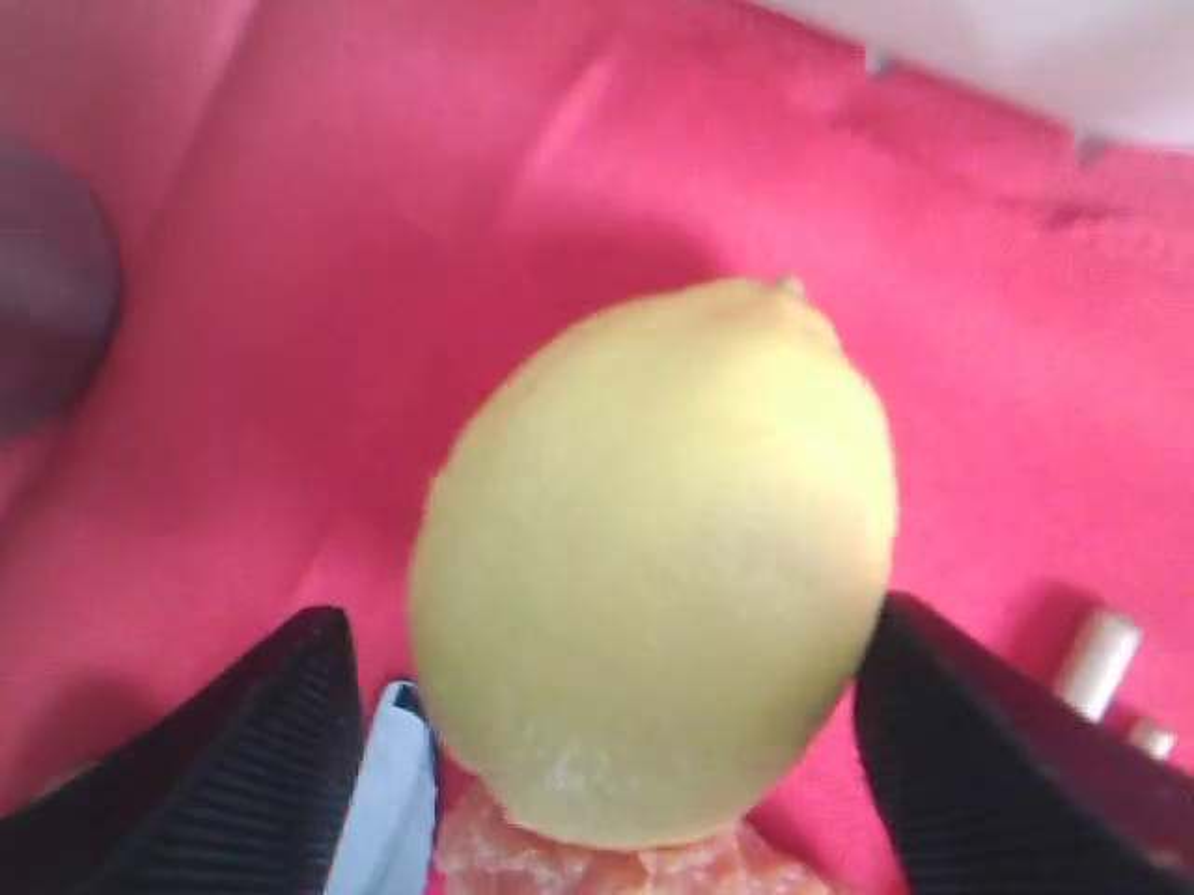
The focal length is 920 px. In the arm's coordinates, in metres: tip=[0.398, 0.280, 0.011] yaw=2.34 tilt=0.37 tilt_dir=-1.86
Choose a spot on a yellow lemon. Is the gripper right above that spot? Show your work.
Yellow lemon: pixel (653, 562)
Going straight down, the gripper lands at: (606, 669)
Error right in the image ~ 0.008 m
Error up in the image ~ 0.019 m
Image right, in the arm's axes = (cos(yaw), sin(yaw)) = (cos(2.34), sin(2.34)) = (-0.696, 0.718)
Image up, in the arm's axes = (-sin(yaw), cos(yaw)) = (-0.718, -0.696)
Move = error right * image right + error up * image up = 0.008 * (-0.696, 0.718) + 0.019 * (-0.718, -0.696) = (-0.019, -0.007) m
Goal = tip + move = (0.398, 0.280) + (-0.019, -0.007) = (0.379, 0.273) m
Length of the move = sqrt((-0.019)**2 + (-0.007)**2) = 0.02025 m
Lined up (within 0.02 m)? 0.02025 >= 0.02, so no
